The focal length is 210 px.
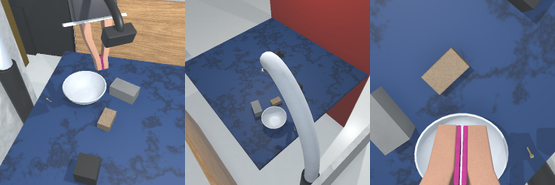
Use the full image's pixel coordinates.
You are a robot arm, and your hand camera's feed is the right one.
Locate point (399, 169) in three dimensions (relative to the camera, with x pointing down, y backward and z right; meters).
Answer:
(0.142, -0.397, -0.117)

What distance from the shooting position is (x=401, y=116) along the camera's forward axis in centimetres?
34.8

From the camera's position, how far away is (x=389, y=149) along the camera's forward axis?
13.23 inches

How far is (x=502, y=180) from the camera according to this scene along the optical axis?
40.6cm

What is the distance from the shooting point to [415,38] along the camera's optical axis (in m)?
0.327

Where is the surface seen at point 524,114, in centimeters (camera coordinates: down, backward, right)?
(4.0, -36.6, 11.0)

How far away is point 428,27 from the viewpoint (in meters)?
0.322

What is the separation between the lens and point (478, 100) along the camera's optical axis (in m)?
0.358

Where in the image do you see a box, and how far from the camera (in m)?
(446, 70), 0.315 m

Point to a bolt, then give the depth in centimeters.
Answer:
(531, 155), 38.5 centimeters

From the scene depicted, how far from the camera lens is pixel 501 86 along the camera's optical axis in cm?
35.0

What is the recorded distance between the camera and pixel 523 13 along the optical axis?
317 millimetres
